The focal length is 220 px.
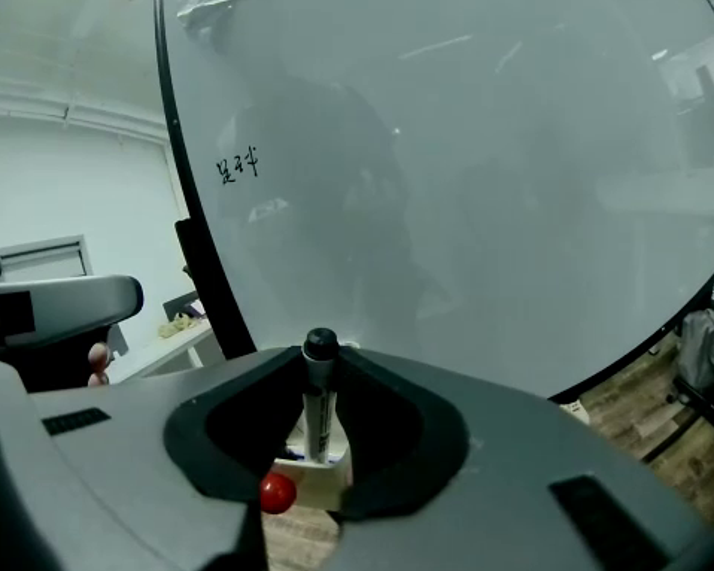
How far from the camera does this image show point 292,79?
14.2 cm

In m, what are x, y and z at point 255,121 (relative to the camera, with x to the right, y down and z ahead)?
(-0.090, -0.149, 0.157)

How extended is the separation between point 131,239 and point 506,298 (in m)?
2.637

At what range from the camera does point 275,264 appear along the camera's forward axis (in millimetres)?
200

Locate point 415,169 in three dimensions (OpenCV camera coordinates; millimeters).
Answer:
(48, -89, 161)

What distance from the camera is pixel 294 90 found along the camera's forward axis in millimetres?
145

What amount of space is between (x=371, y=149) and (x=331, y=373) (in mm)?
160

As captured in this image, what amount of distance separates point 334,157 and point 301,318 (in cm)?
15.0

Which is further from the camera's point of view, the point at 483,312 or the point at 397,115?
the point at 483,312

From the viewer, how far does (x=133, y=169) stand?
1.486 metres

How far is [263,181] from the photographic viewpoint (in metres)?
0.175

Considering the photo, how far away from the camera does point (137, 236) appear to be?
1547 mm

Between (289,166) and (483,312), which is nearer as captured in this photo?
(289,166)

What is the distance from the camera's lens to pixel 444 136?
0.150 m

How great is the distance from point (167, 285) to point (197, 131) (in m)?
2.369

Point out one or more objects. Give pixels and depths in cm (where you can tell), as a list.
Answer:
- whiteboard marker [318, 410]: 11.1 cm
- marker holder [325, 470]

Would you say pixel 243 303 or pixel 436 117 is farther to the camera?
pixel 243 303

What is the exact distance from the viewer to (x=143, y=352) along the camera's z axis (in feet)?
4.168
